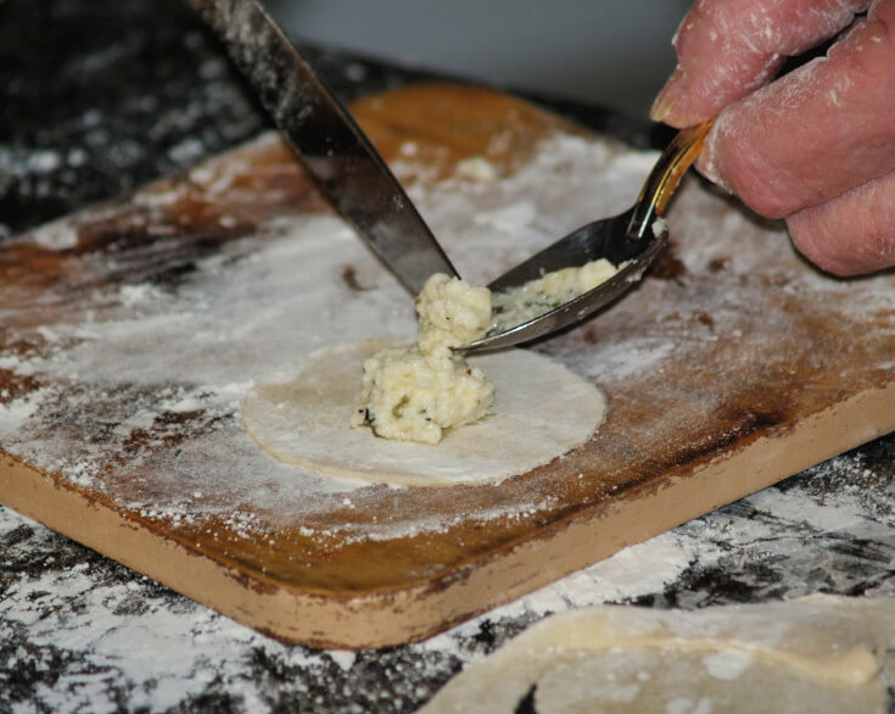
**How long does the rolled dough at column 459, row 457 measure from end to end?**
84 millimeters.

**distance from camera to the rolled dough at column 459, row 457?**
387 millimeters.

